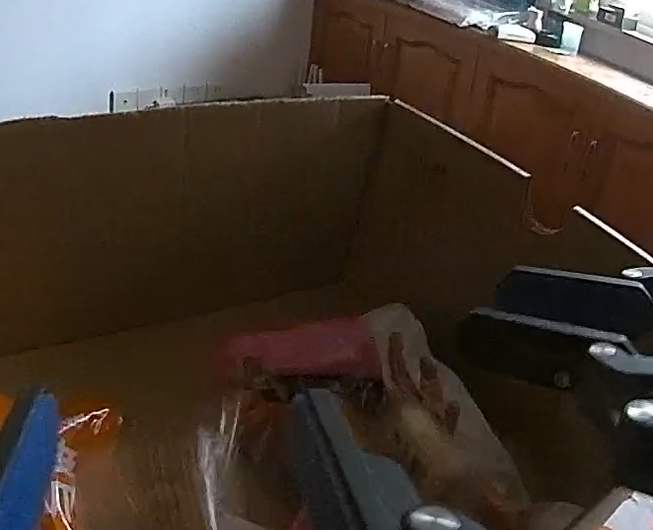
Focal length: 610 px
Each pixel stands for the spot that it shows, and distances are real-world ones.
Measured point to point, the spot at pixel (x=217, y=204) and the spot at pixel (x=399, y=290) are 11.9 centimeters apart.
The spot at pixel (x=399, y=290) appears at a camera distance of 35.4 centimeters.
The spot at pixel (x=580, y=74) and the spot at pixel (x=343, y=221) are 125.7 centimeters apart.
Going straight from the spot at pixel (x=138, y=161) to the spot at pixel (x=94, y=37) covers 168.2 centimeters.
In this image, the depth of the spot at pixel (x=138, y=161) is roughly 26.7 centimeters.
